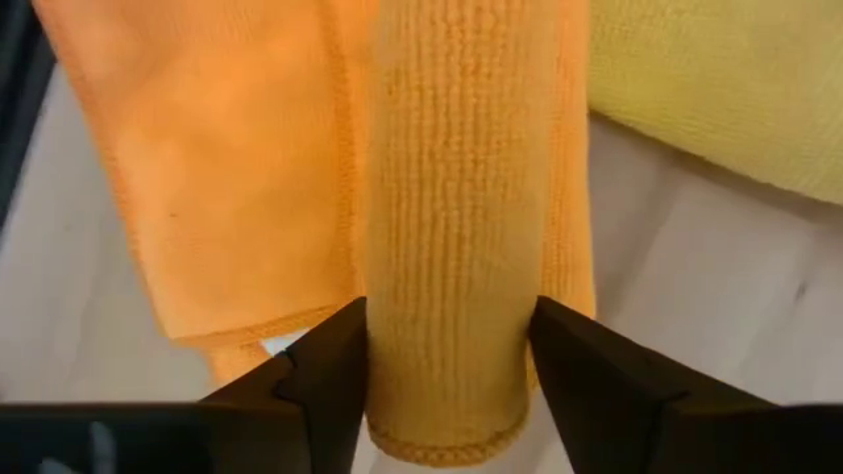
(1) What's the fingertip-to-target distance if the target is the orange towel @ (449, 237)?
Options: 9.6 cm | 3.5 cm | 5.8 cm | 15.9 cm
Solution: 3.5 cm
